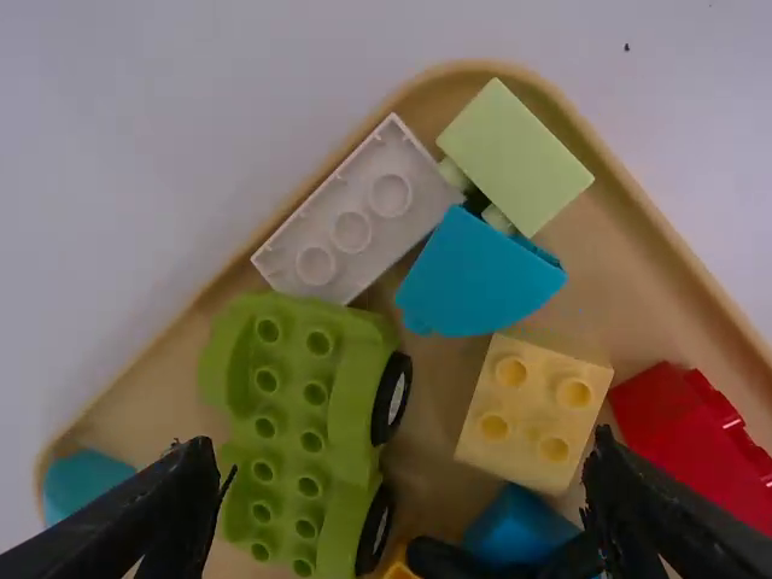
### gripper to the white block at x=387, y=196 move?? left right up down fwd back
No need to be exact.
Left by 0 cm, then up by 4 cm, then forward by 7 cm.

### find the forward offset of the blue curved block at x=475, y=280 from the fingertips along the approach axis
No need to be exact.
3 cm.

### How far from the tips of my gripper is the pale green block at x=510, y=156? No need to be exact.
7 cm.

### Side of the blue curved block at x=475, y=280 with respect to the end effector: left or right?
Right.

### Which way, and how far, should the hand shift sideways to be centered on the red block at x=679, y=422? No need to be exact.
Right by 7 cm.

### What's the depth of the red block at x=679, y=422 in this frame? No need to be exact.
11 cm.

